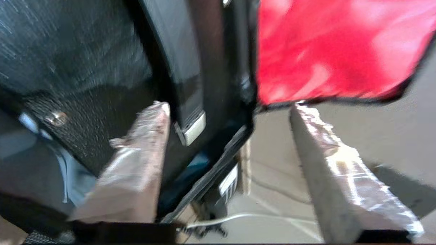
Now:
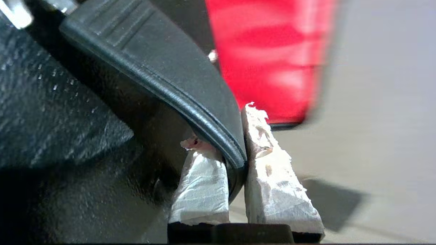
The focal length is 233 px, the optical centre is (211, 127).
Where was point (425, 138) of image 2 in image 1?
out of view
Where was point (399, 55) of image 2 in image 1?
out of view
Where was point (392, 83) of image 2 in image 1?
out of view
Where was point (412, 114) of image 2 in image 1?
out of view
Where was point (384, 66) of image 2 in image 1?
out of view
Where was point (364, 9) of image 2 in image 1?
out of view
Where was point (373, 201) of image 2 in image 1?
out of view
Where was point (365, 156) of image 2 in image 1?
out of view
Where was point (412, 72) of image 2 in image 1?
out of view
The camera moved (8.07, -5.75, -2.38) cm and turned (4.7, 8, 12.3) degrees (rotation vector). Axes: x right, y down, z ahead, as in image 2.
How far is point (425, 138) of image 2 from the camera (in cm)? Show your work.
Same point in image 1: out of view, so can't triangulate
Depth by eye: about 26.7 cm
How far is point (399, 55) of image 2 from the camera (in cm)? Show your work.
Same point in image 1: out of view, so can't triangulate
Depth by eye: about 21.8 cm
